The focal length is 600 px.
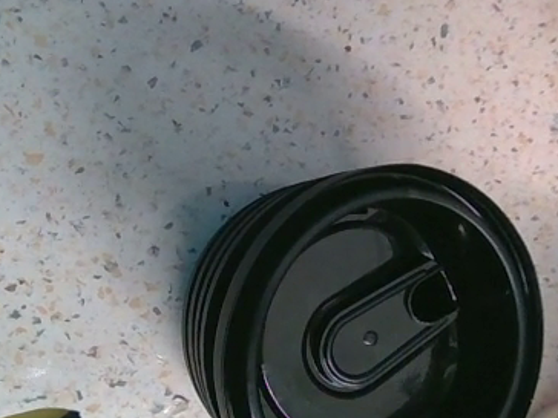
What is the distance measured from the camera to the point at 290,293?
0.495ft

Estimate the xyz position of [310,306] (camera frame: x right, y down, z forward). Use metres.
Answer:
(0.008, 0.025, 0.154)

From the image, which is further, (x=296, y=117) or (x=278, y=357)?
(x=296, y=117)

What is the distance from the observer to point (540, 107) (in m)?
0.24

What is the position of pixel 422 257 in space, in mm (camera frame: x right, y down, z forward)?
(40, 14, 163)

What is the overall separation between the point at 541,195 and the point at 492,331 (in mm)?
103

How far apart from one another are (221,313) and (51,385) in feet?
0.24

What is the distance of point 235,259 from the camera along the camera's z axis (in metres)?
0.15

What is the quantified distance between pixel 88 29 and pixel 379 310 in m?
0.12

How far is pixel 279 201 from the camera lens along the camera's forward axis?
15.0 centimetres

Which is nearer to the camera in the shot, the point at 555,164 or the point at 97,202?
the point at 97,202

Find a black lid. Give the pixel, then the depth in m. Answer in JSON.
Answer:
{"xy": [362, 343], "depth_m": 0.156}

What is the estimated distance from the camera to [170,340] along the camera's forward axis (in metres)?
0.20

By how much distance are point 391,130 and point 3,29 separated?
0.430 ft

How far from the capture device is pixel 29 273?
0.599ft

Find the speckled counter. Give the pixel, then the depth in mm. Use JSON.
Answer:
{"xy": [46, 57], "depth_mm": 183}

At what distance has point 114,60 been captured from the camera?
18.9cm

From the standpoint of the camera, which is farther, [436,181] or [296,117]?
[296,117]

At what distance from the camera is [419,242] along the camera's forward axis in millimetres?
165
